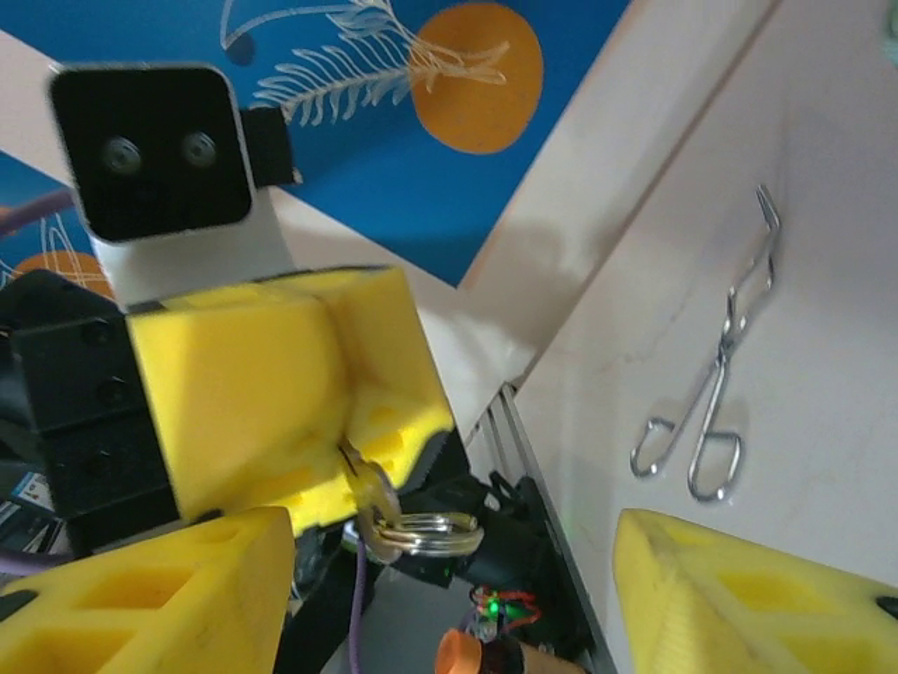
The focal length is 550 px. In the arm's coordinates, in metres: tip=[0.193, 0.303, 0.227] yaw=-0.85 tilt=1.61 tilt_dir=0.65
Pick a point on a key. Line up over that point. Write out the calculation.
Key: at (368, 485)
Going straight down, the gripper lands at: (454, 534)
Gap right in the image ≈ -0.006 m
Gap up in the image ≈ 0.011 m
Image right, in the arm's axes = (cos(yaw), sin(yaw)) = (cos(-0.85), sin(-0.85)) = (0.660, -0.751)
Image up, in the arm's axes = (-sin(yaw), cos(yaw)) = (0.751, 0.660)
Move = gap right × image right + gap up × image up = -0.006 × (0.660, -0.751) + 0.011 × (0.751, 0.660) = (0.004, 0.012) m
Target = tip + move = (0.193, 0.303) + (0.004, 0.012) = (0.197, 0.315) m
Distance to move = √(0.004² + 0.012²) = 0.013 m
Lined up to begin with (within 0.02 m)? 0.013 < 0.02, so yes
